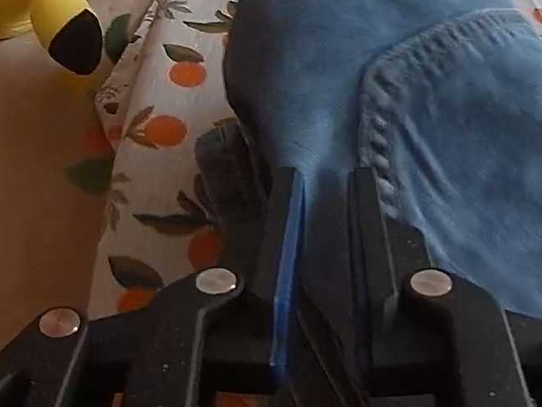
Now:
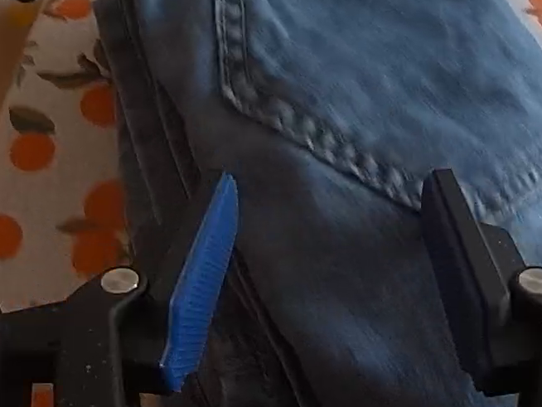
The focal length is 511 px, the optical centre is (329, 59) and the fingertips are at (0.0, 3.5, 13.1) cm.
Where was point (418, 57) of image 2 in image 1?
out of view
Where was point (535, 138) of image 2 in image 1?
out of view
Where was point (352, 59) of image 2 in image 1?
[505, 277]
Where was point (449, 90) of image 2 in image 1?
out of view
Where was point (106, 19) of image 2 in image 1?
[212, 168]
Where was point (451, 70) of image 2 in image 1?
out of view
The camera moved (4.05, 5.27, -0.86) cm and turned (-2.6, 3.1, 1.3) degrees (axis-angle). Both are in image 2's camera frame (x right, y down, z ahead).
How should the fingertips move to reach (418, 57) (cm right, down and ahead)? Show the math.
Match in image 1: out of view, so can't triangulate
Estimated depth ≈ 15.1 cm
Right of the camera = (x − centre x) × depth ÷ focal length = (418 − 329) × 15.1 ÷ 511 = 2.6 cm
Down from the camera = (y − centre y) × depth ÷ focal length = (57 − 59) × 15.1 ÷ 511 = -0.1 cm
From the fingertips = (right, down, depth) − fingertips = (2.6, -0.1, 15.1) − (0.0, 3.5, 13.1) = (2.6, -3.6, 2.0) cm
Would the fingertips close on that exact spot? no
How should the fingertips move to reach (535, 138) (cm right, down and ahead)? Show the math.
Match in image 1: out of view, so can't triangulate
Estimated depth ≈ 14.3 cm
Right of the camera ≈ 6.2 cm
Down from the camera ≈ 2.4 cm
From the fingertips = (right, down, depth) − fingertips = (6.2, 2.4, 14.3) − (0.0, 3.5, 13.1) = (6.2, -1.1, 1.2) cm
Would the fingertips close on that exact spot? no
